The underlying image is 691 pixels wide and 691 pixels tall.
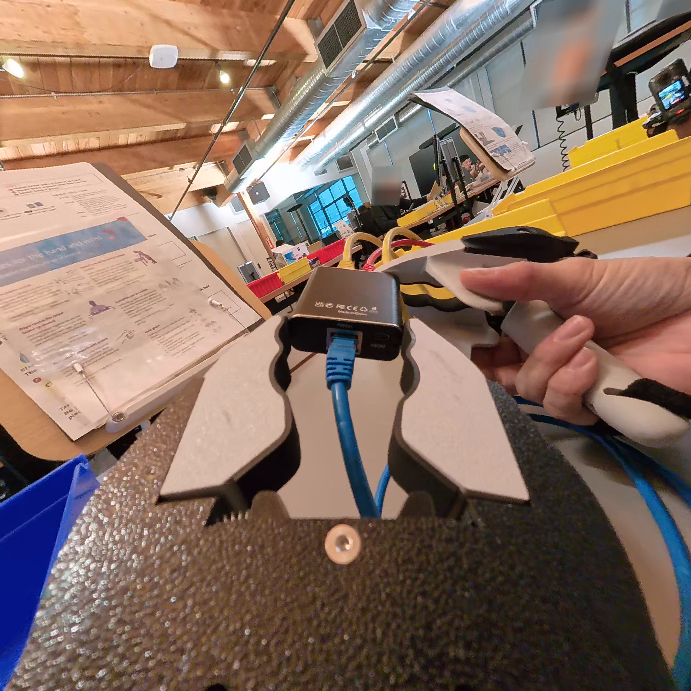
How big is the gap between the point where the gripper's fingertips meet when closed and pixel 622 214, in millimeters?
637

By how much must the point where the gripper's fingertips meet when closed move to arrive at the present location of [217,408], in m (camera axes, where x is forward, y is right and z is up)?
(-0.064, -0.035, -0.028)

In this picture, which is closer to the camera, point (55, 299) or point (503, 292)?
point (503, 292)

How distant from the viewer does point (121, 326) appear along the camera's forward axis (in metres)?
0.397

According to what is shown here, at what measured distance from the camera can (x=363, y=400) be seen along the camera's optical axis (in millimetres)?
349

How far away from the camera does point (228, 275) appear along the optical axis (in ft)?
1.693

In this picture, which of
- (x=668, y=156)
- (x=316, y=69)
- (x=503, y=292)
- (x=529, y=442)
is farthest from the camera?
(x=316, y=69)

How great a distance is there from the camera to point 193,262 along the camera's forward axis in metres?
0.494

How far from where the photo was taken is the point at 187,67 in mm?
3587

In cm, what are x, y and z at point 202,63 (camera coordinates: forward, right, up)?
(361.9, -179.0, 351.5)

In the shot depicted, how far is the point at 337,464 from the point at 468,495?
22.5 cm

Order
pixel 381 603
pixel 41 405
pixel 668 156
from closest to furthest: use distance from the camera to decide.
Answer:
pixel 381 603
pixel 41 405
pixel 668 156

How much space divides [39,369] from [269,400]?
42.1 centimetres

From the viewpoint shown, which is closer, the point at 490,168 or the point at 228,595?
the point at 228,595

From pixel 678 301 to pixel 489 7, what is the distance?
627.7 cm

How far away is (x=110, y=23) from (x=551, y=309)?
4138 millimetres

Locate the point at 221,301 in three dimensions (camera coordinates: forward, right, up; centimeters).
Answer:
(48.4, -20.6, 7.3)

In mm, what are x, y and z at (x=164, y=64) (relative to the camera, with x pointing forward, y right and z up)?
(2833, -1767, 2748)

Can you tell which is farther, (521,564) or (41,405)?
(41,405)

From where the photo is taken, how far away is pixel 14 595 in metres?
0.248

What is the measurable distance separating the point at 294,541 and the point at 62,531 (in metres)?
0.201

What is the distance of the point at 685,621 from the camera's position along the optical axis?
0.110m

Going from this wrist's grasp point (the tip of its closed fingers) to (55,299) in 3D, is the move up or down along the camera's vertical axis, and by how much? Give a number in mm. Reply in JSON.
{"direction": "up", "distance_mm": 49}

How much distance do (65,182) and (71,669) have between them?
0.691 metres

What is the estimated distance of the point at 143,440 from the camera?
7.1cm

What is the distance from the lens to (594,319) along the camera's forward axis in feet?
0.493

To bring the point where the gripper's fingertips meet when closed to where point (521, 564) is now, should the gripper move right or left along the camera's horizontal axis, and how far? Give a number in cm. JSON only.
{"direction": "right", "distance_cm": 2.9}
